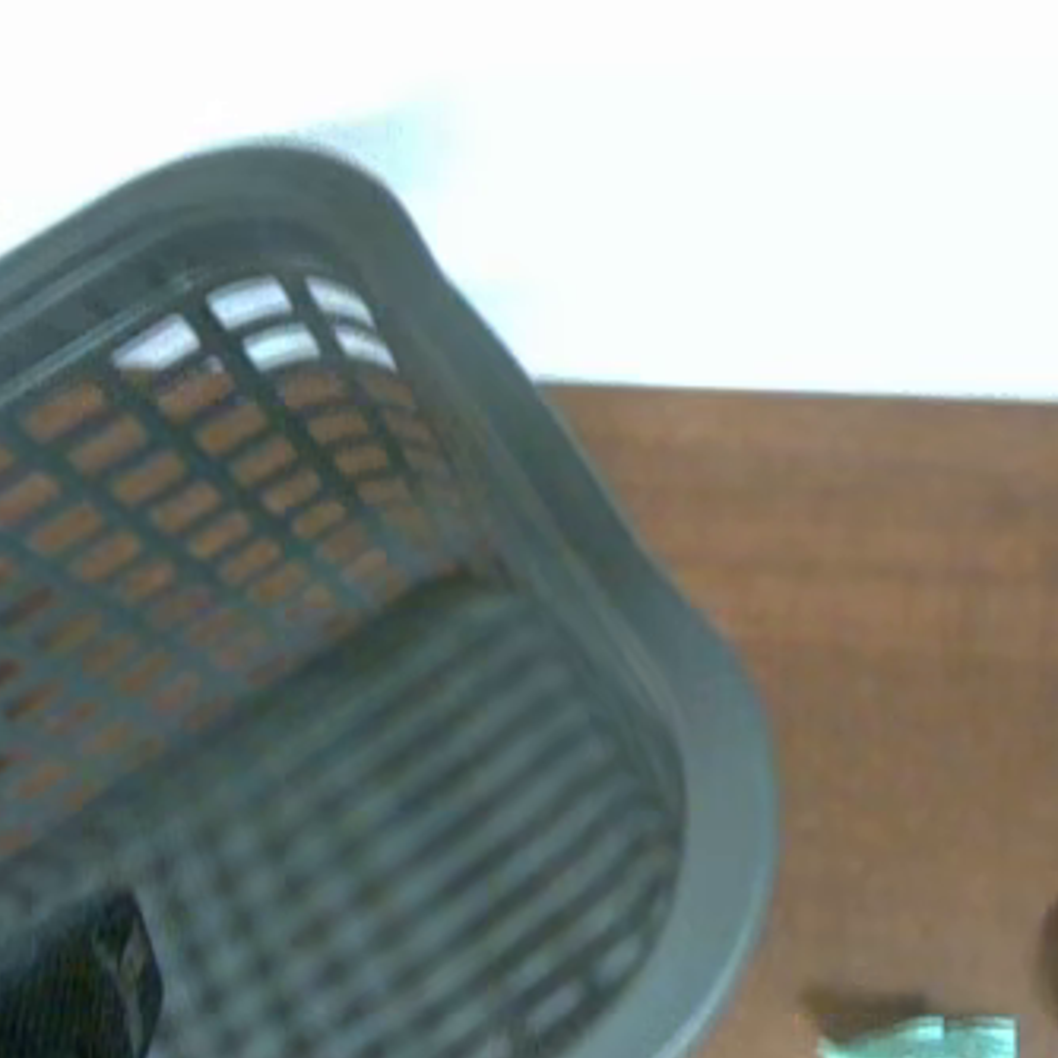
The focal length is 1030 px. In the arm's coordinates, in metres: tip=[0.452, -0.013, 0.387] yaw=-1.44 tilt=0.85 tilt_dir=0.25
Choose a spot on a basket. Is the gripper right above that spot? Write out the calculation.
Basket: at (178, 612)
Spot straight below the gripper: (802, 1007)
Gap right in the image ≈ -0.269 m
Gap up in the image ≈ 0.159 m
Image right, in the arm's axes = (cos(yaw), sin(yaw)) = (cos(-1.44), sin(-1.44)) = (0.130, -0.991)
Image up, in the arm's axes = (-sin(yaw), cos(yaw)) = (0.991, 0.130)
Move = gap right × image right + gap up × image up = -0.269 × (0.130, -0.991) + 0.159 × (0.991, 0.130) = (0.123, 0.287) m
Goal = tip + move = (0.452, -0.013) + (0.123, 0.287) = (0.575, 0.274) m
Length of the move = √(0.123² + 0.287²) = 0.312 m
Lined up (within 0.02 m)? 0.312 ≥ 0.02, so no
